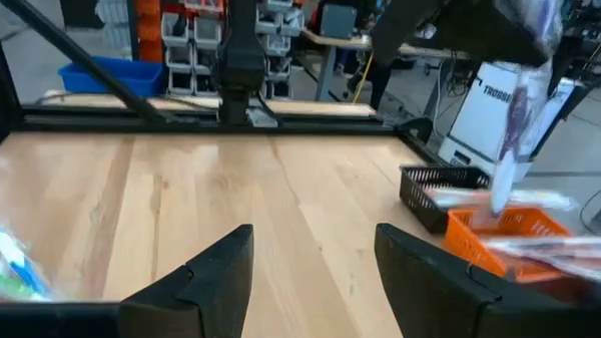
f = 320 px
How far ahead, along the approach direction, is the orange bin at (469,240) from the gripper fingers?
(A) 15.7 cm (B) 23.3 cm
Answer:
(B) 23.3 cm
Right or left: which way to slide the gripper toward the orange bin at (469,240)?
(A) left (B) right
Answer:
(B) right
